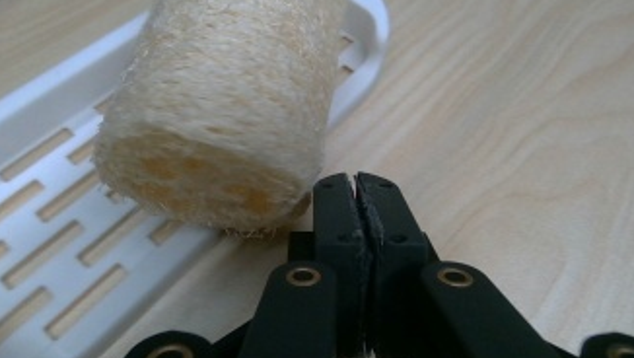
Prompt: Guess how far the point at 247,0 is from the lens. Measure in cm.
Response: 9.2

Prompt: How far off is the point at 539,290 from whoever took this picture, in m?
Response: 0.119

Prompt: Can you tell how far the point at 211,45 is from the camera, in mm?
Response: 86

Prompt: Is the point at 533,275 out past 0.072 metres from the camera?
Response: yes

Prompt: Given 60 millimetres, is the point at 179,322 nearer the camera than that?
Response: no

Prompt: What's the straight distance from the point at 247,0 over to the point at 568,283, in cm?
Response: 11.5

